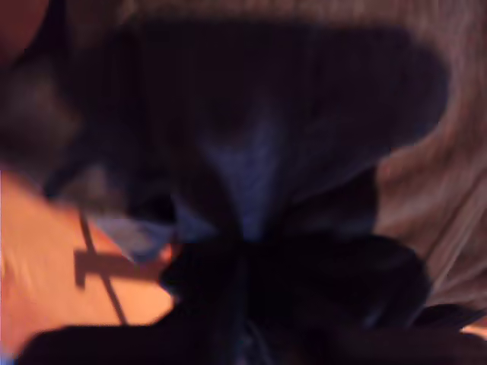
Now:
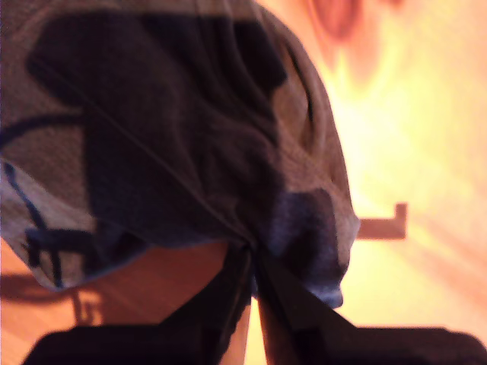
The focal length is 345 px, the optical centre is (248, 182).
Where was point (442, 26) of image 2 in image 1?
out of view
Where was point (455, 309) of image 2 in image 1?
out of view
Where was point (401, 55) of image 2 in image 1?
out of view
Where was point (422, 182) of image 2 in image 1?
out of view
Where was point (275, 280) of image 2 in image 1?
on the gripper
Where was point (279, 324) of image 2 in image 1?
on the gripper
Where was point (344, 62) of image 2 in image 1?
out of view
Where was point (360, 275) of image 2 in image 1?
out of view
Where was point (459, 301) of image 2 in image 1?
out of view
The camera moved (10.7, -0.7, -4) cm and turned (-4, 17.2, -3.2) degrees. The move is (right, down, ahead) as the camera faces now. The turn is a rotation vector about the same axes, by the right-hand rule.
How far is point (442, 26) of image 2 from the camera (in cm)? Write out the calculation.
Match in image 1: out of view, so can't triangulate
Depth ≈ 16.3 cm
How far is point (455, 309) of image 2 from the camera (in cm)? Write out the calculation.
Match in image 1: out of view, so can't triangulate
Depth ≈ 18.2 cm
